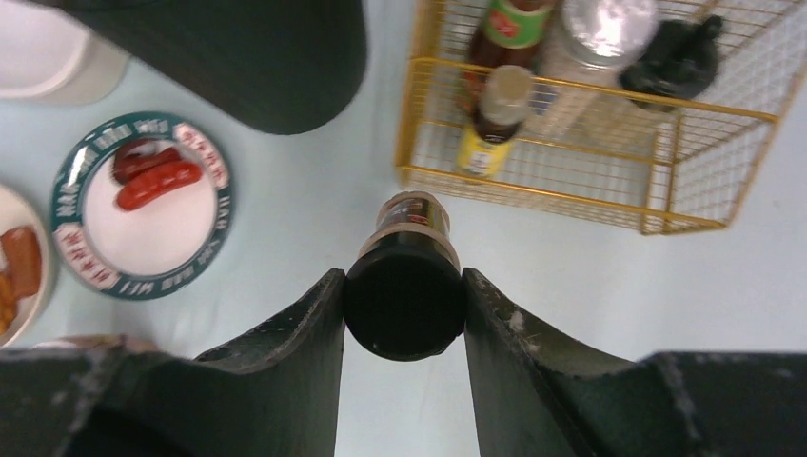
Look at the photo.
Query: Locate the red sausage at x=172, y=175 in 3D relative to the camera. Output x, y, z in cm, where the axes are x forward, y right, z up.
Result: 42.2, -24.2, 5.7
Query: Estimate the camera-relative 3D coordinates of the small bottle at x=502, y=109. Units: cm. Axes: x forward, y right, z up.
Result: 25.3, 6.0, 7.5
